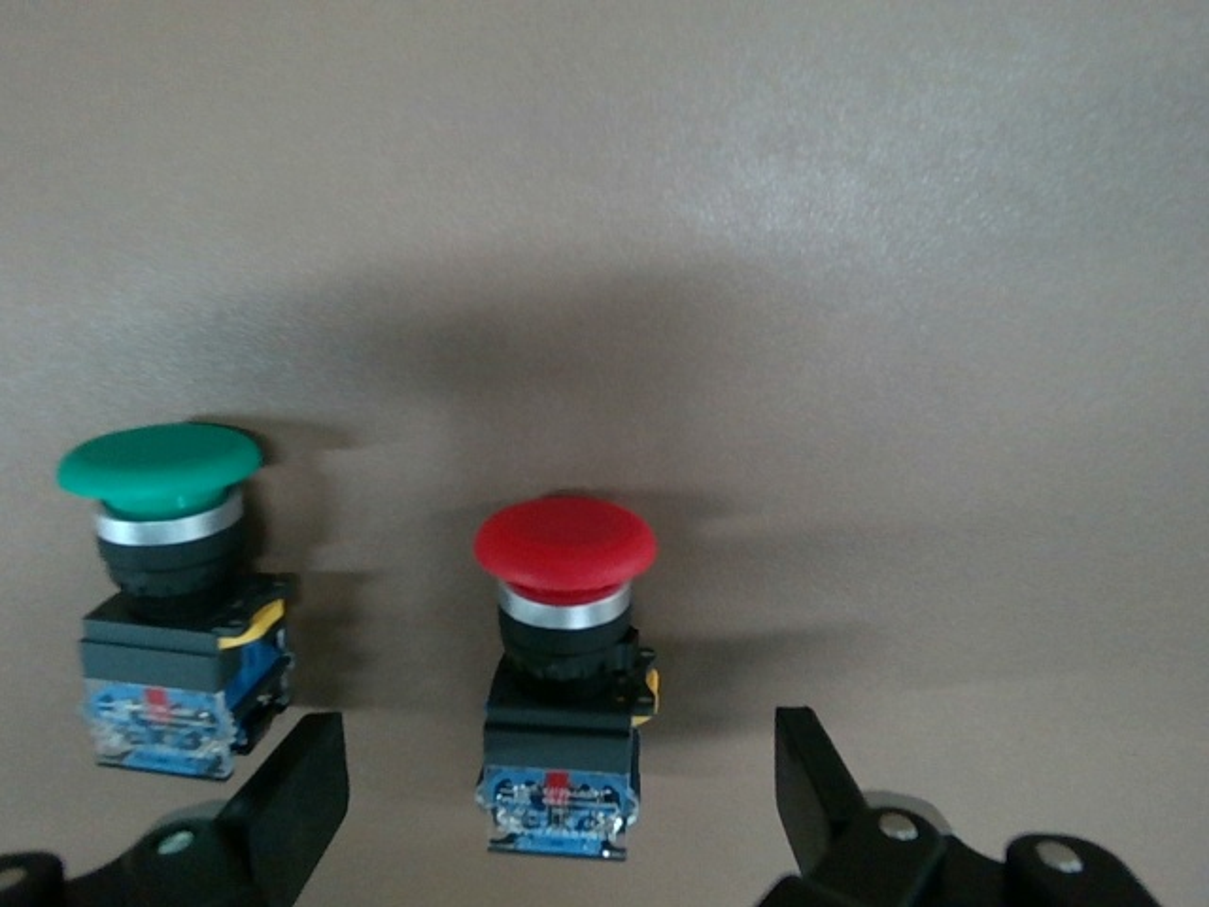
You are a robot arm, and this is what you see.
Direction check: does moving the red button at (x=563, y=548) to the green button at (x=153, y=471) mean going left or right in the image?
A: right
B: left
B: left
Does the red button at (x=563, y=548) measure under 69 millimeters across?
A: No
B: Yes
B: Yes
